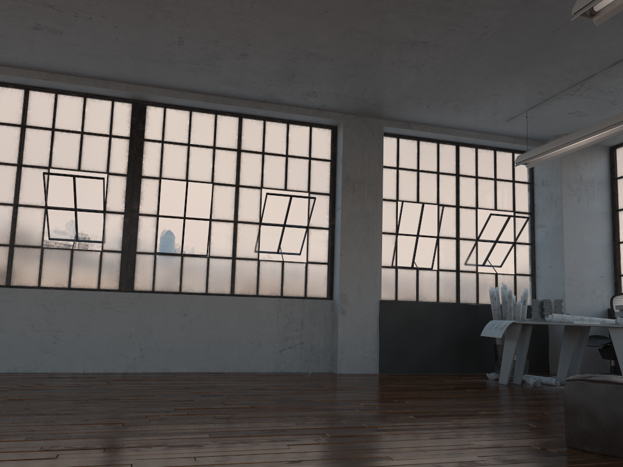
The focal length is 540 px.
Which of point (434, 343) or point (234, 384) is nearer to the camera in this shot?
point (234, 384)

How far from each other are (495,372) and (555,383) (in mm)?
734

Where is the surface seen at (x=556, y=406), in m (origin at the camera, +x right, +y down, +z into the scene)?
(2.06, 1.33, 4.54)

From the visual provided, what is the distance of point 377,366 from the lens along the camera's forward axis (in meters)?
6.66

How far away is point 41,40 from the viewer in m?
5.22

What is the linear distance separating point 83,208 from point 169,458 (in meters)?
4.25

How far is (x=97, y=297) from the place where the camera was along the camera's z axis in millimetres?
6003

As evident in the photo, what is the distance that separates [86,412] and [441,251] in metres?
5.08

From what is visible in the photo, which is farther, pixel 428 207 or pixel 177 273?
pixel 428 207

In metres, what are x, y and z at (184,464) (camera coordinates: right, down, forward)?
(-0.59, 1.00, 2.49)

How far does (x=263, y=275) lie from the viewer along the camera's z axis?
664cm

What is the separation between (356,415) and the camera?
3869 mm

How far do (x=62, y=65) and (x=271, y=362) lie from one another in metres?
4.03

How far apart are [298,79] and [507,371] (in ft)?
12.9

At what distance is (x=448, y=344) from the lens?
693cm

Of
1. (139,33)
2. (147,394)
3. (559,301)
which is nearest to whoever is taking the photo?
(147,394)

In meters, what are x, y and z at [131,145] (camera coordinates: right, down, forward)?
(-2.12, -1.21, 6.33)

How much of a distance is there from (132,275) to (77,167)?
1382 mm

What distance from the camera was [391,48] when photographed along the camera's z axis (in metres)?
5.17

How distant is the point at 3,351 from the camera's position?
18.7 feet

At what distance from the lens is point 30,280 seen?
232 inches

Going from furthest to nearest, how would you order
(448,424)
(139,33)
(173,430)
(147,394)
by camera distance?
(139,33), (147,394), (448,424), (173,430)

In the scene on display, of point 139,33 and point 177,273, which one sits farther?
point 177,273
